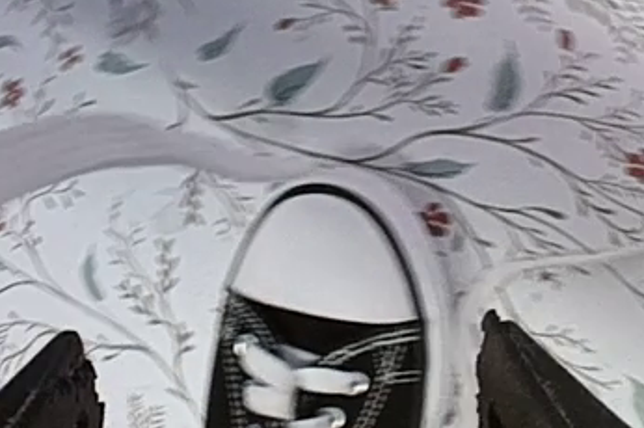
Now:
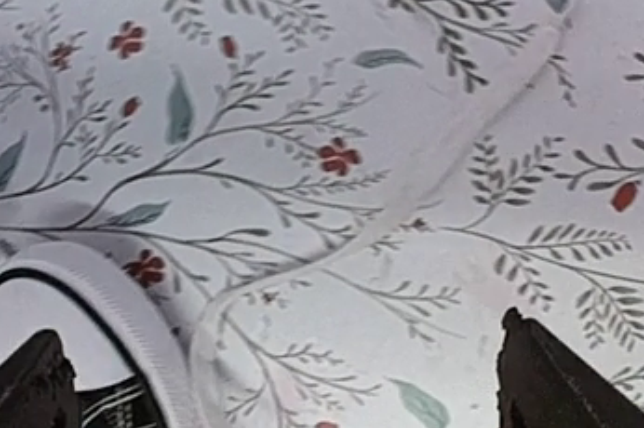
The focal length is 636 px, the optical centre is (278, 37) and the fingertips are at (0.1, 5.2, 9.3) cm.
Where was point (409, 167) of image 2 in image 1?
out of view
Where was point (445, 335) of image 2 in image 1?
out of view
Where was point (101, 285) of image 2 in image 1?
[403, 224]
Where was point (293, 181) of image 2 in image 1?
[597, 176]
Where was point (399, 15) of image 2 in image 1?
out of view
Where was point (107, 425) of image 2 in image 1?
[370, 362]
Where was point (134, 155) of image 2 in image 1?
[449, 110]
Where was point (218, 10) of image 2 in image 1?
[561, 4]
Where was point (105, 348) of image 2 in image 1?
[395, 285]
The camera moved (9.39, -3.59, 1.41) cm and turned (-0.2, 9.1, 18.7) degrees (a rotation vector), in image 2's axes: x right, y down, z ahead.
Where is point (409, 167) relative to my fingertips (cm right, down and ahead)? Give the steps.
Same point in image 1: out of view, so can't triangulate
Depth by eye ≈ 21.4 cm
Right of the camera ≈ 4.6 cm
Down from the camera ≈ 4.5 cm
Offset = (right, down, depth) − fingertips = (4.6, 4.5, 21.4) − (0.1, 5.2, 9.3) = (4.5, -0.7, 12.1) cm
Between the fingers? no
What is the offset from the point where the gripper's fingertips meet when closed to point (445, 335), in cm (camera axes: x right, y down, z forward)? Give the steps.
Same point in image 1: out of view, so can't triangulate
Depth by eye ≈ 19.4 cm
Right of the camera ≈ 5.7 cm
Down from the camera ≈ 10.1 cm
Offset = (right, down, depth) − fingertips = (5.7, 10.1, 19.4) − (0.1, 5.2, 9.3) = (5.6, 4.9, 10.1) cm
Between the fingers? no
